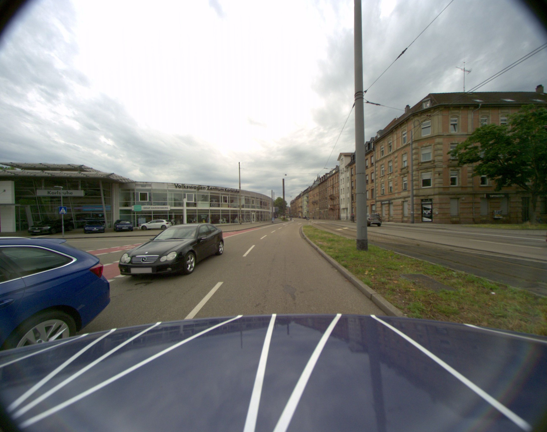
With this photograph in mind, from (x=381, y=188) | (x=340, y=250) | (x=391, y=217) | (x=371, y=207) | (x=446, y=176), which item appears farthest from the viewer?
(x=371, y=207)

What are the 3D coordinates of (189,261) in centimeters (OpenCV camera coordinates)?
(-244, 124, 550)

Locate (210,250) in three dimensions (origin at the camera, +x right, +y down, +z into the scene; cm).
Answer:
(-234, 116, 695)

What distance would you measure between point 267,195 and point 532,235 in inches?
1772

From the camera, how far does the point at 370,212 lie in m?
39.9

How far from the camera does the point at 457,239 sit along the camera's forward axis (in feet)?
39.5

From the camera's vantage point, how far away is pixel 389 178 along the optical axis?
33.2 m

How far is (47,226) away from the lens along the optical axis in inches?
860

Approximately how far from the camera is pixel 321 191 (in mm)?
79920

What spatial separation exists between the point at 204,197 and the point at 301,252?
31.8 meters

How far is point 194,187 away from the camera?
32317mm

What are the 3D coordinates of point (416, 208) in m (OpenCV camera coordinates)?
(19.80, -1.30, 26.78)

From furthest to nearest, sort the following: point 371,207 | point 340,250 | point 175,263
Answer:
point 371,207, point 340,250, point 175,263

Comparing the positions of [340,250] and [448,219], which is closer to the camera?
[340,250]

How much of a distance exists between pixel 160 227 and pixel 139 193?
10677mm

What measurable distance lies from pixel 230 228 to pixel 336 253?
22.9m

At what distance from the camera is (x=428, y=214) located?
99.6 feet

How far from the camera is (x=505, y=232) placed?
51.2 feet

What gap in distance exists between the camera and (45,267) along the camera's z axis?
219 cm

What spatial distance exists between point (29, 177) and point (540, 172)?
53896mm

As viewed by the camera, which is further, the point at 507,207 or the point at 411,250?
the point at 507,207

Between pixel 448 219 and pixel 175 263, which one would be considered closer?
pixel 175 263

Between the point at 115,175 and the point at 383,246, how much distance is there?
2976 cm
